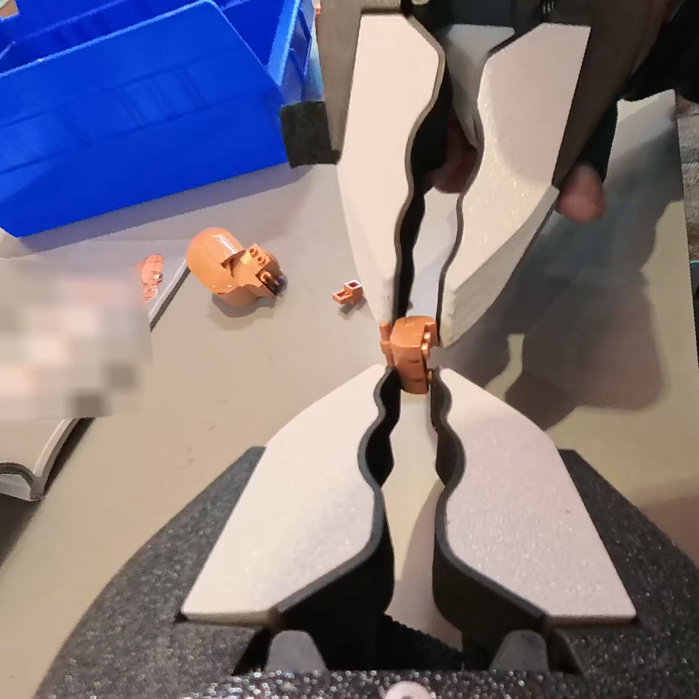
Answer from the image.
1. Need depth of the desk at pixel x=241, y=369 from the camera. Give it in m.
The depth is 0.257 metres.
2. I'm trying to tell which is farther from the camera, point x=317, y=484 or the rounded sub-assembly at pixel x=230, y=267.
That's the rounded sub-assembly at pixel x=230, y=267.
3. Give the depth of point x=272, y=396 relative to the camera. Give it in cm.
Its depth is about 23.7 centimetres.
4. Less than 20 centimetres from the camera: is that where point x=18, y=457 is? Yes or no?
No.
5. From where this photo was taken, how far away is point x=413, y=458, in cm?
18.5 centimetres from the camera.
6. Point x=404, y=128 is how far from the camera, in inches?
Roughly 5.5 inches from the viewpoint.
